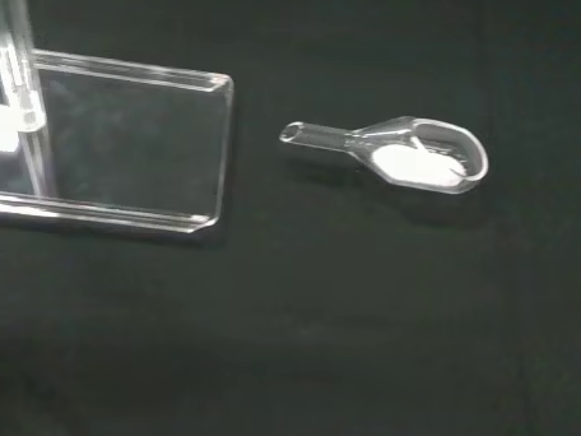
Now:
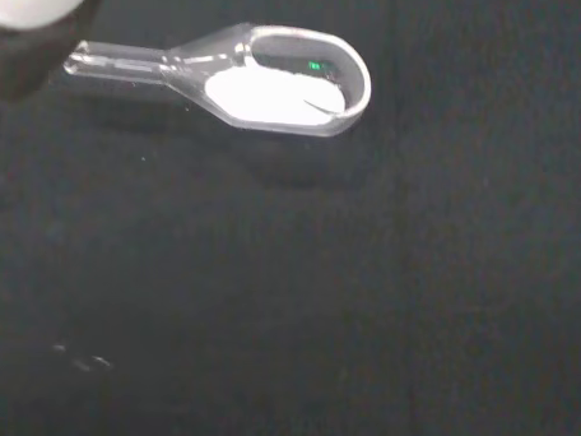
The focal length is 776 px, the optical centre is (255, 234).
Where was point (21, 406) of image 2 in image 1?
[265, 354]
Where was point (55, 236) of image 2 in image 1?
[277, 248]
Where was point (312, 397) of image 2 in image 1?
[455, 360]
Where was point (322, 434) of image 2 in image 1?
[463, 384]
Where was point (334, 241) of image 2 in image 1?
[464, 262]
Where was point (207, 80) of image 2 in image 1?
[373, 152]
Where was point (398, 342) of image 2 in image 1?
[510, 328]
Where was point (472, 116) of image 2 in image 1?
[550, 186]
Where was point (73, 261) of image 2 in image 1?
[290, 265]
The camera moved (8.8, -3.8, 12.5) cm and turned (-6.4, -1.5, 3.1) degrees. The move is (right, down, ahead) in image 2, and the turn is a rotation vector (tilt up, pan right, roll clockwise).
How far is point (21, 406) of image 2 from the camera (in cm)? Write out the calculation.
Match in image 1: (265, 354)
Lens distortion: small
With the camera's turn undone = (265, 354) rotated by (6.4, 1.5, -3.1) degrees = (289, 265)
Disparity in x = 289 - 21 = 268 px
Pixels from centre = 289 - 255 = 34 px
Depth = (focal length × move right - pixels from centre × move ahead) / disparity = (776 × 8.8 - 34 × 12.5) / 268 = (6828.8 - 425) / 268 = 6403.8 / 268 = 23.9 cm
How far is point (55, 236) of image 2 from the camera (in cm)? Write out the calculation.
Match in image 1: (277, 248)
Lens distortion: small
With the camera's turn undone = (277, 248) rotated by (6.4, 1.5, -3.1) degrees = (296, 159)
Disparity in x = 296 - 55 = 241 px
Pixels from centre = 296 - 255 = 41 px
Depth = (focal length × move right - pixels from centre × move ahead) / disparity = (776 × 8.8 - 41 × 12.5) / 241 = (6828.8 - 512.5) / 241 = 6316.3 / 241 = 26.2 cm
